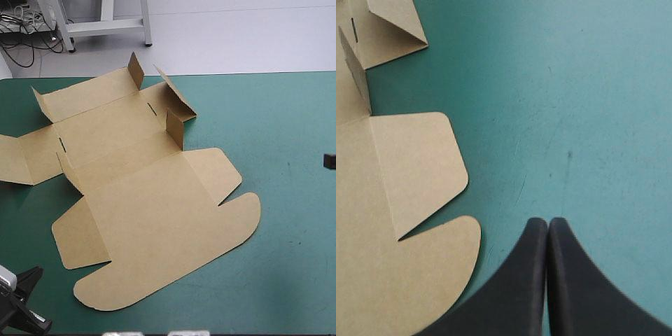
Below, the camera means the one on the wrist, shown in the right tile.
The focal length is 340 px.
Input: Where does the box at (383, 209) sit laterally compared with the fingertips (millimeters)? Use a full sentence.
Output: The off-center distance of the box at (383, 209) from the gripper centerline is 199 millimetres left.
